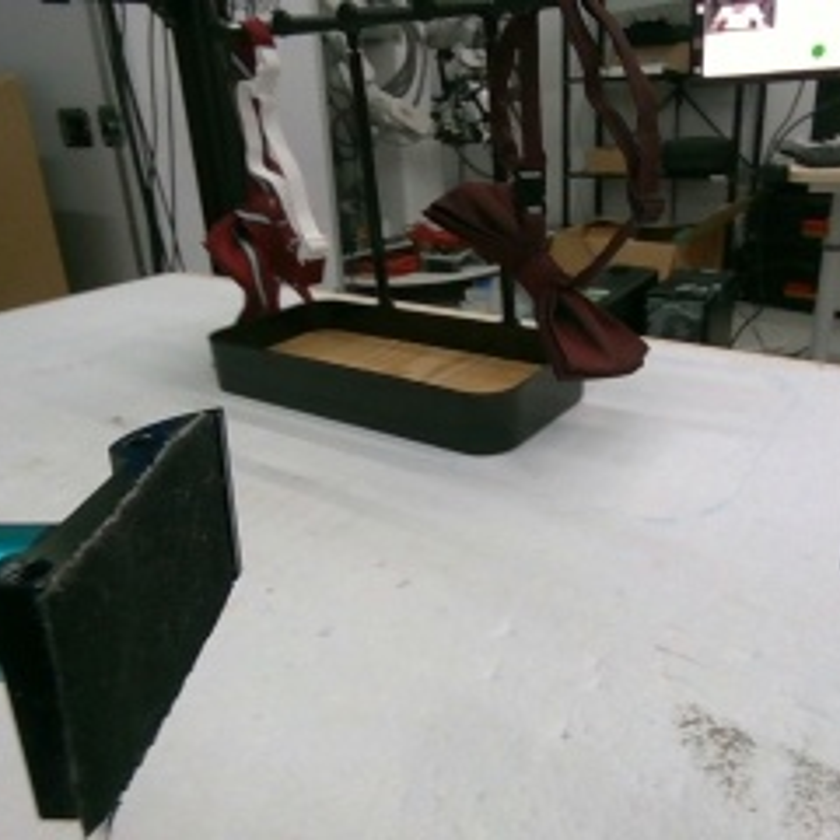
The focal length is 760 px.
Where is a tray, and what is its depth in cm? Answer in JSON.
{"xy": [428, 400], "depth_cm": 34.1}
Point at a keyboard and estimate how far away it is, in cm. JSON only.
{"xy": [824, 155], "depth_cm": 137.2}
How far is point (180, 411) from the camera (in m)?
0.405
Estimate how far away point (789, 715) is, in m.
0.192
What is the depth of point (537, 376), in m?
0.344
